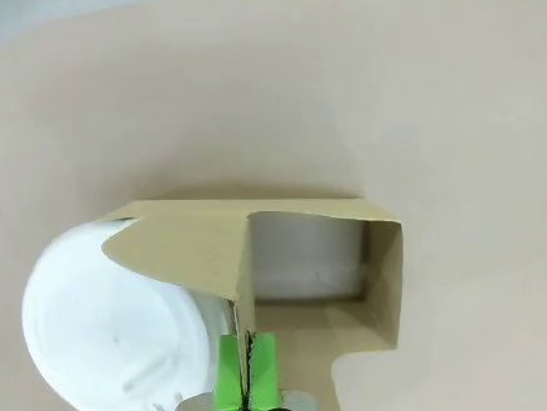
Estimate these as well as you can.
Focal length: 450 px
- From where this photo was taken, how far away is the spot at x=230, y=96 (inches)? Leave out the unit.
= 13.0
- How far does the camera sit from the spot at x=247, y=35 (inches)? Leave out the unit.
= 12.7
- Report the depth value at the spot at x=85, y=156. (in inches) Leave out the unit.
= 13.0
